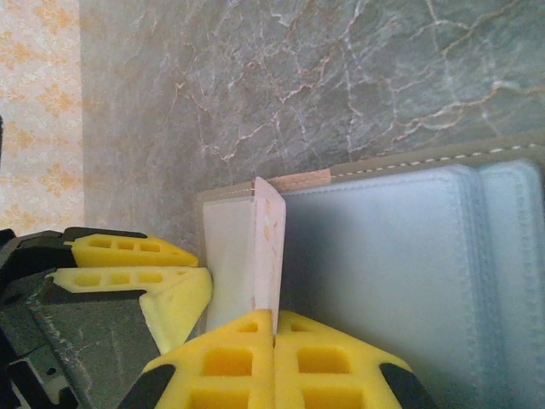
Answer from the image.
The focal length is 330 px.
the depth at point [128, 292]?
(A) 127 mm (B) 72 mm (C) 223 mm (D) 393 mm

A

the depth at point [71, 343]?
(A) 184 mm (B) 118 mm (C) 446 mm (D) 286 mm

B

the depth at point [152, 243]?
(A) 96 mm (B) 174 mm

B

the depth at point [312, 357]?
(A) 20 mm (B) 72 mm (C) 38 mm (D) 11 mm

B

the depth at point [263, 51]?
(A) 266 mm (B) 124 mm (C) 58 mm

B

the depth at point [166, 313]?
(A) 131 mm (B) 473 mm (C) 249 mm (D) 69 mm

A

